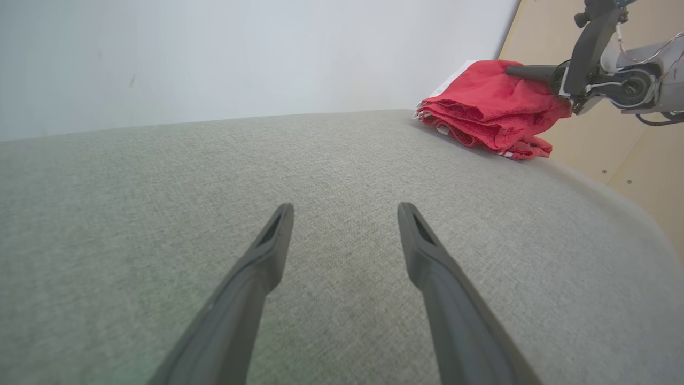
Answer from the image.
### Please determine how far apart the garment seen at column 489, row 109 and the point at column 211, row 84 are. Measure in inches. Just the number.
17.4

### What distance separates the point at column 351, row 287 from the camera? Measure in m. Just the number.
0.112

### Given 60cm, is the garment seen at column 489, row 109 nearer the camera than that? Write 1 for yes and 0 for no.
1

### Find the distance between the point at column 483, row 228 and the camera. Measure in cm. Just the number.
17.3

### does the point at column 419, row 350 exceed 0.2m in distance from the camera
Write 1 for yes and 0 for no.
0

